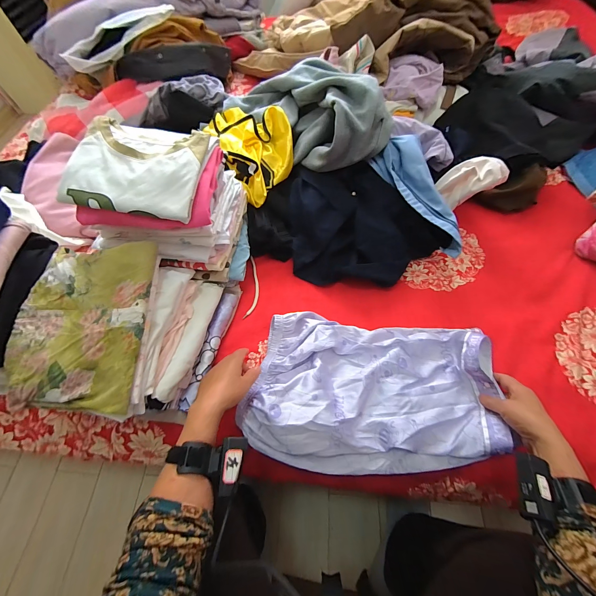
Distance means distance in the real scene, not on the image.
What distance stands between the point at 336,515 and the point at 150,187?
86.8 centimetres

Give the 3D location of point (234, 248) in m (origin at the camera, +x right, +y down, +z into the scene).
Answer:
(-0.139, -0.109, 0.597)

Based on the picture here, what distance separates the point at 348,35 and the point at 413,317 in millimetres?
807

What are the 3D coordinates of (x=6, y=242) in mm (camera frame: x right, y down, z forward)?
(-498, -94, 463)

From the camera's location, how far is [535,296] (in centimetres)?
58.6

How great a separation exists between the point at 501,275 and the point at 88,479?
1208mm

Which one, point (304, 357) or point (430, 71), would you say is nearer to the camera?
point (304, 357)

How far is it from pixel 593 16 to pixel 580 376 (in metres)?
1.36

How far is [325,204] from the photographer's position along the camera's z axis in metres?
0.65

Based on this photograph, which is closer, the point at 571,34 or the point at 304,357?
the point at 304,357

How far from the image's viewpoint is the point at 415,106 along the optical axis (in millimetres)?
769

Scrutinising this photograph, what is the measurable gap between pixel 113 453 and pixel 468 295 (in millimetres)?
809

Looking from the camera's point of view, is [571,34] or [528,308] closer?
[528,308]

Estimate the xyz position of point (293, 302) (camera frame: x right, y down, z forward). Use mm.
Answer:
(-11, 10, 622)

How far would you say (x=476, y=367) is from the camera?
0.48 m

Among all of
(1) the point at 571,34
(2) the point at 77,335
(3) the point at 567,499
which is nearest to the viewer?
(3) the point at 567,499

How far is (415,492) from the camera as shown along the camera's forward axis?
0.49 meters

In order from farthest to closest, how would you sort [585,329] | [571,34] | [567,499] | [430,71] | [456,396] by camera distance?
[571,34], [430,71], [585,329], [456,396], [567,499]

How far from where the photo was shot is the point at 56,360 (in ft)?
1.31

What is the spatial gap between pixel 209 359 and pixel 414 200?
0.56 metres

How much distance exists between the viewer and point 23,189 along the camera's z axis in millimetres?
689

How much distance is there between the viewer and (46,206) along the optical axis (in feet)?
2.21

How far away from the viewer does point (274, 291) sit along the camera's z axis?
631mm
